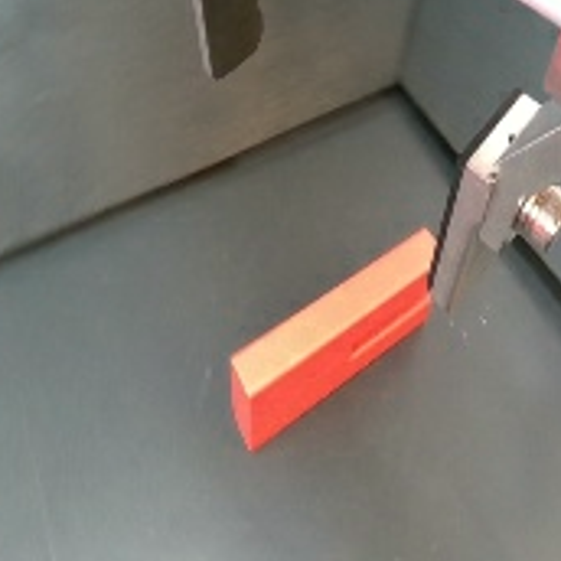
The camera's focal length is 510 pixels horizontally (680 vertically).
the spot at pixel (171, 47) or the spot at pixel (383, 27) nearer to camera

the spot at pixel (171, 47)

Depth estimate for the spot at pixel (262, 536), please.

20.7 cm

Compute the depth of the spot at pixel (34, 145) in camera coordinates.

25.6 cm

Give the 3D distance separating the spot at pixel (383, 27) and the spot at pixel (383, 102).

3.6 cm

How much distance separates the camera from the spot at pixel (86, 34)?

25.7 cm

